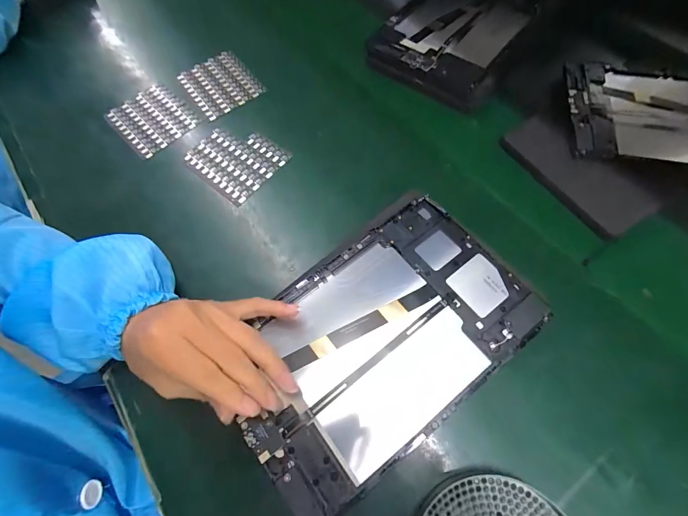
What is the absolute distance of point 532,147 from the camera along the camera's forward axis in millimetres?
370

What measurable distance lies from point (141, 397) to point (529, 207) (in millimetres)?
399

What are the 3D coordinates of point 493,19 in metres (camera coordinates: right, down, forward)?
(0.192, -0.307, 0.441)

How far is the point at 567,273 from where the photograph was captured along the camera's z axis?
1.019 ft

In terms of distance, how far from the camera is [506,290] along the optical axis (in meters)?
0.281

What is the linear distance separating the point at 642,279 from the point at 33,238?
53.0cm

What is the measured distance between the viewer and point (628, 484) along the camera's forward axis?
0.245 m

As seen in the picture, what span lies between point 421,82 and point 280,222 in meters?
0.236

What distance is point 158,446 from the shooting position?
27.2 centimetres

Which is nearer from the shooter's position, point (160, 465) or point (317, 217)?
point (160, 465)

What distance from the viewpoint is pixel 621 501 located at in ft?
0.786

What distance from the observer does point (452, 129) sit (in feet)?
1.260

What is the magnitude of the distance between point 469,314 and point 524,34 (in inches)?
15.87

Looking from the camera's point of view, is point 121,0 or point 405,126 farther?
point 121,0

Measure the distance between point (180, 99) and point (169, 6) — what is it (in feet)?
1.153

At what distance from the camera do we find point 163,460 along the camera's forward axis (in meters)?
0.267

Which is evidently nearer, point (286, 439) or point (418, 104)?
point (286, 439)

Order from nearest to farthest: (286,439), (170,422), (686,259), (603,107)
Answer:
(286,439) → (170,422) → (686,259) → (603,107)

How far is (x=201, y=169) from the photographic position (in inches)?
14.80

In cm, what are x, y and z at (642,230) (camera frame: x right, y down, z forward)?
(28.4, -2.6, 32.6)

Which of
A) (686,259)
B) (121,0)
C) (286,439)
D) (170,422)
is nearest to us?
(286,439)

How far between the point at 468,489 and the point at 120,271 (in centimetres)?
30.7

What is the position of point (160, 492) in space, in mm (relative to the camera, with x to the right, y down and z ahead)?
(-139, 177, 259)
